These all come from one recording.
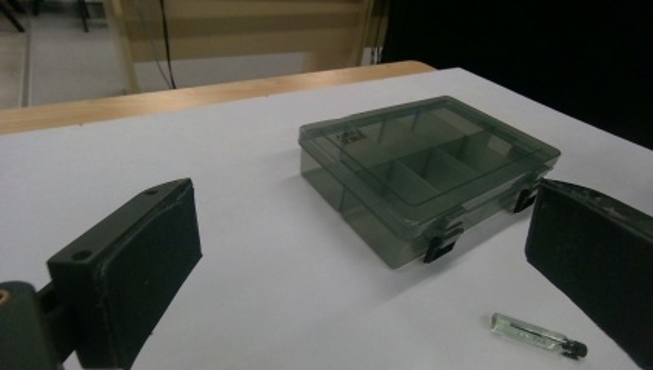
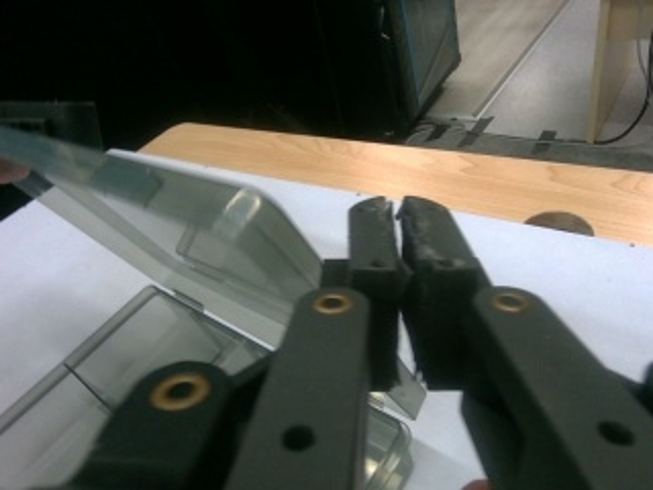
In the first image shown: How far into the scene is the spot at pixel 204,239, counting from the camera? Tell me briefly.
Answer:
23.3 cm.
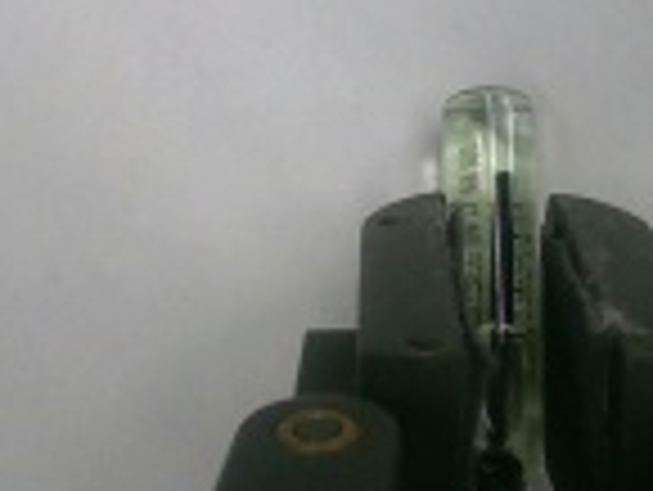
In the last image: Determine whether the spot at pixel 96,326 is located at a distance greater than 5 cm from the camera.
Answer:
yes
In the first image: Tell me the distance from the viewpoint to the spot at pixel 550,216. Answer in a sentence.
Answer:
It's about 8.5 cm away.
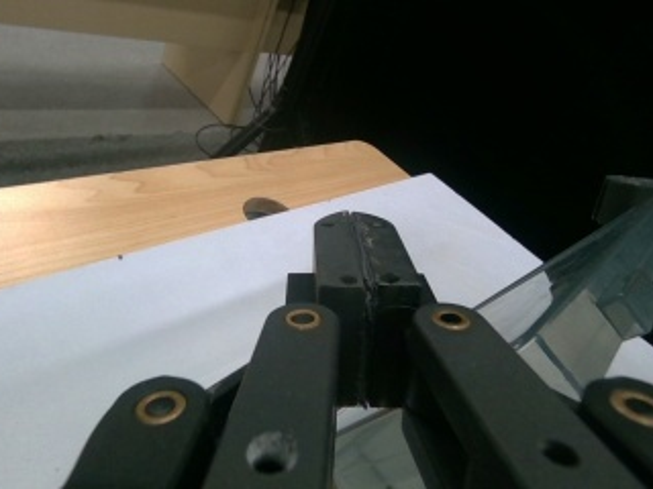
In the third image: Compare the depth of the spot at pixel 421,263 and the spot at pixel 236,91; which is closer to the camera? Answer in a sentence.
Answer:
It looks like the spot at pixel 421,263 is nearer.
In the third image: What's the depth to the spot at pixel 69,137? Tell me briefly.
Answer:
11.8 cm, roughly.
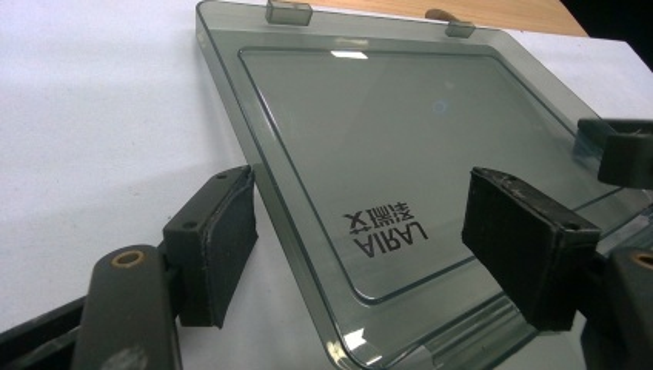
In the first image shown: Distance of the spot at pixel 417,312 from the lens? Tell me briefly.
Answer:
Approximately 20.8 cm.
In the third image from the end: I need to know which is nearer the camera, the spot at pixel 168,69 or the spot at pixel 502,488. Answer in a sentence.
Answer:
The spot at pixel 502,488 is closer.
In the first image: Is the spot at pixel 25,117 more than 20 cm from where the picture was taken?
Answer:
yes
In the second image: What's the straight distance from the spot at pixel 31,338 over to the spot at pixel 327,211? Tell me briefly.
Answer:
About 24.8 cm apart.
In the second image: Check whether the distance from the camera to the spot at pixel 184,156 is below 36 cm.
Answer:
no
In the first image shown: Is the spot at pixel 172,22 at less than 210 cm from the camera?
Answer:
yes
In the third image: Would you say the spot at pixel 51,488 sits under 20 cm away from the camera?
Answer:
yes
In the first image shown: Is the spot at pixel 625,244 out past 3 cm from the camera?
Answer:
yes
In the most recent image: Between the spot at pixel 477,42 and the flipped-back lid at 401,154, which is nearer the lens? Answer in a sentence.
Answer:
The flipped-back lid at 401,154 is the nearer one.
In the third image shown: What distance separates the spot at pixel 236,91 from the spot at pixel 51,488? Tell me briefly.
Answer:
Roughly 4.9 cm in a straight line.
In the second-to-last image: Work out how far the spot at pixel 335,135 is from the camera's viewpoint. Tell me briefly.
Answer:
141.1 cm.
